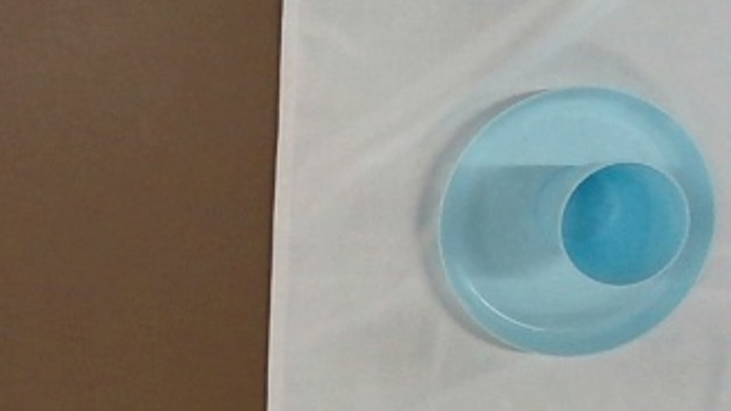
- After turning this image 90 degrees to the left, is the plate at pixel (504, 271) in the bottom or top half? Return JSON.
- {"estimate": "top"}
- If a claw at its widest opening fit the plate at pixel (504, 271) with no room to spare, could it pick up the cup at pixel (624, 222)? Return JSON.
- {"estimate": "yes"}
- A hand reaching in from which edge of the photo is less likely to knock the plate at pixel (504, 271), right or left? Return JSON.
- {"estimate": "left"}
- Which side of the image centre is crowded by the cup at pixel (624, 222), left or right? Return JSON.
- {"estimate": "right"}
